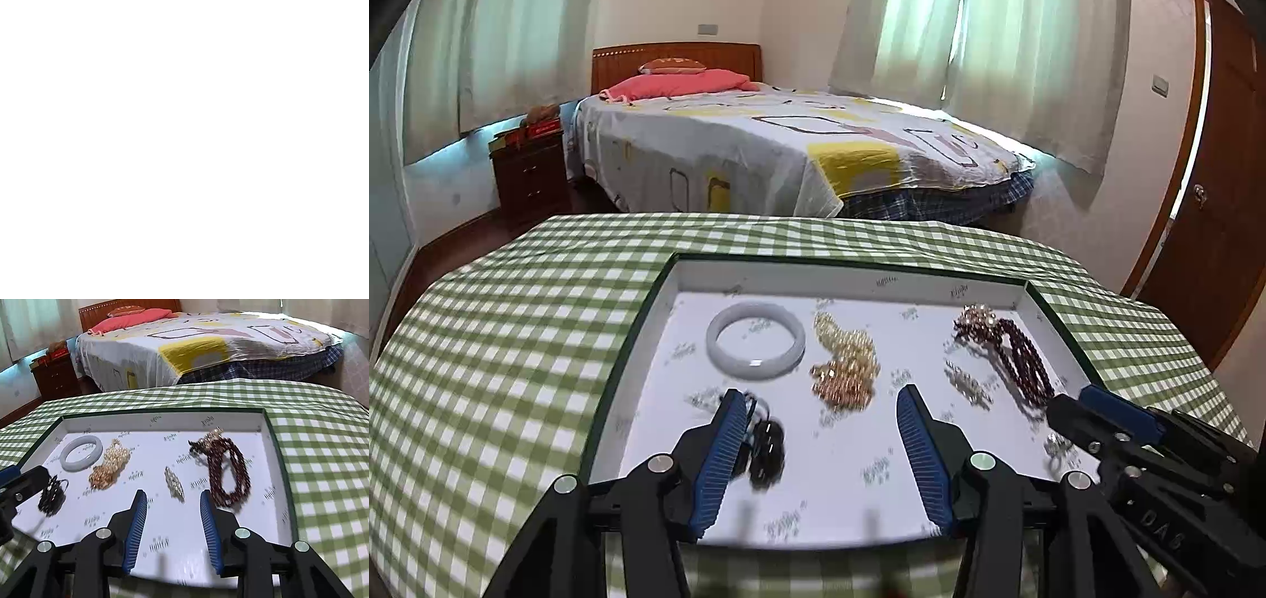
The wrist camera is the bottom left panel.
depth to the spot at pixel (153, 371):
0.501 m.
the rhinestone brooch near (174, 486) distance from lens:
0.203 m.
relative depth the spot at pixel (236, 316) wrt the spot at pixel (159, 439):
1.127 m.
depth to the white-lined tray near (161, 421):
0.280 m.
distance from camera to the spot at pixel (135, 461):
0.244 m.
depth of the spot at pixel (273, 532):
0.154 m.
